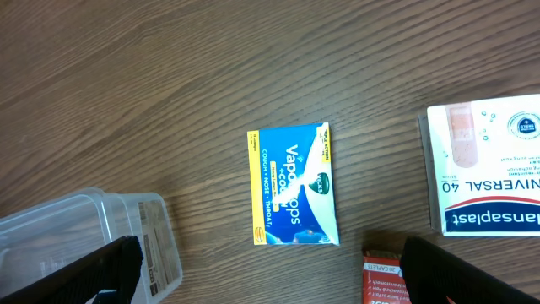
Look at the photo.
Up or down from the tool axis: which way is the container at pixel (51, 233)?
down
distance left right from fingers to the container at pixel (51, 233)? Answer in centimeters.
29.6 centimeters to the left
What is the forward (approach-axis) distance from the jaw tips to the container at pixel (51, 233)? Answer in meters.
0.216 meters
